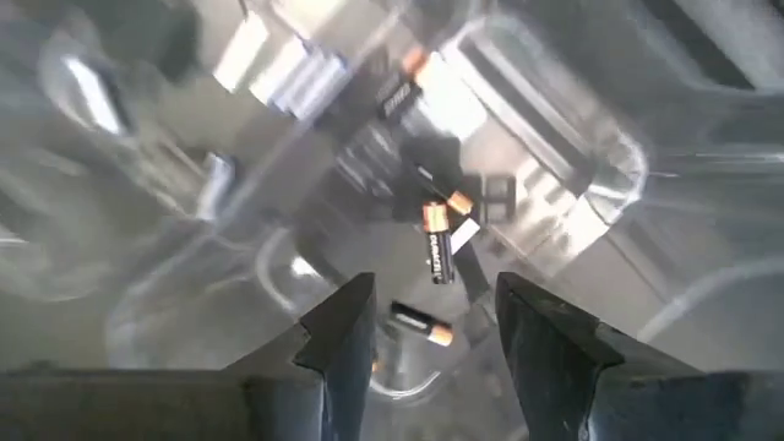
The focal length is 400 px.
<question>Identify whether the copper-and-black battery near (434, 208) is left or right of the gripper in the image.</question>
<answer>right</answer>
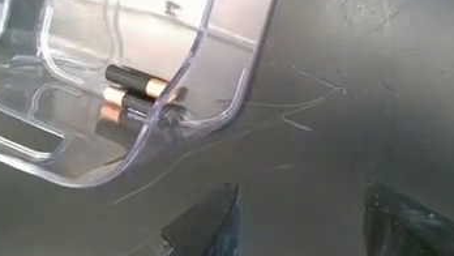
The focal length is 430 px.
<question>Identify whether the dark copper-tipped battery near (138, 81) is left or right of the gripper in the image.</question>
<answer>left</answer>
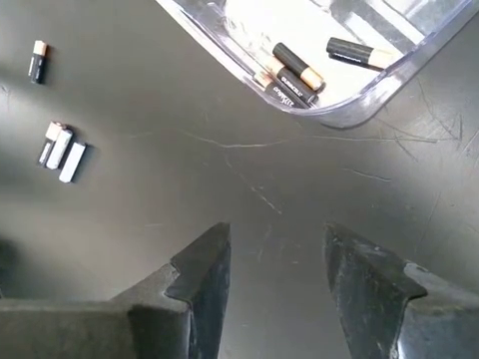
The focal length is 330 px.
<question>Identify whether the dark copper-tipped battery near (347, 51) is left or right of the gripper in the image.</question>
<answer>right</answer>
